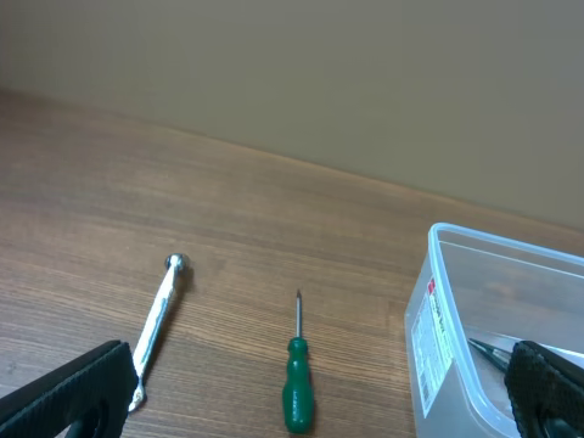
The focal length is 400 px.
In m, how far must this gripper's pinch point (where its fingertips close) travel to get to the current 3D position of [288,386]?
0.190

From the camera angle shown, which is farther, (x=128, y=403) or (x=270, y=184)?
(x=270, y=184)

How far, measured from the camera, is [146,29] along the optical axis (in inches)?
21.78

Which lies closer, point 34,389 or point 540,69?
point 34,389

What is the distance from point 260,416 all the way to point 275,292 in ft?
0.387

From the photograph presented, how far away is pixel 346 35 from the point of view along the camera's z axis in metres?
0.517

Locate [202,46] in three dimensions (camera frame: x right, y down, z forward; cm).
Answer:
(-12.2, -23.7, 55.4)

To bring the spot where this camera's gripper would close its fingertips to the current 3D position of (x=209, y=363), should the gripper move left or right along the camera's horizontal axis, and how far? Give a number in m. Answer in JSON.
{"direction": "left", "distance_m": 0.065}

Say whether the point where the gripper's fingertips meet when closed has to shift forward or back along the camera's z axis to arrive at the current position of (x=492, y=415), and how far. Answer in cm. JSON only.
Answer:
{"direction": "forward", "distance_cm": 7.6}

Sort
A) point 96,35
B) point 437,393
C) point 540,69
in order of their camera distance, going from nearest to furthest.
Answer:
point 437,393, point 540,69, point 96,35

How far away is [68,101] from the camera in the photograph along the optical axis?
2.036 feet

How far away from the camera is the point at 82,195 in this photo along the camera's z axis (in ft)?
1.401

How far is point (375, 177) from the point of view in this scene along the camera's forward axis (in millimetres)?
611

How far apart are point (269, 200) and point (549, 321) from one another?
0.326 m

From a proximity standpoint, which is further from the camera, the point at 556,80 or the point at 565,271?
the point at 556,80

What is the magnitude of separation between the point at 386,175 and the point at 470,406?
18.07 inches

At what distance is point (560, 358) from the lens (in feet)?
0.246

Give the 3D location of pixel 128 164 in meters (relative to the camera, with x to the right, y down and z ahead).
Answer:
(-0.198, -0.066, 0.499)

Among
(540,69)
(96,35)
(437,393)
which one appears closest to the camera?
(437,393)

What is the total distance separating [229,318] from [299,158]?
0.345 meters

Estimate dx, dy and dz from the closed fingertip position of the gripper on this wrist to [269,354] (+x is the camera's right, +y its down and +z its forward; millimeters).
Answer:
(-24, 69, 206)

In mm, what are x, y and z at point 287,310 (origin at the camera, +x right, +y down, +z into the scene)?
(-3, 79, 342)

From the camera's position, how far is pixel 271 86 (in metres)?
0.567

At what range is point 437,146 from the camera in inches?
22.47

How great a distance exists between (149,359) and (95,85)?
47.6 cm

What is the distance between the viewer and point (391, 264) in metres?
0.427

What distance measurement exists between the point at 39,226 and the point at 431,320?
13.69 inches
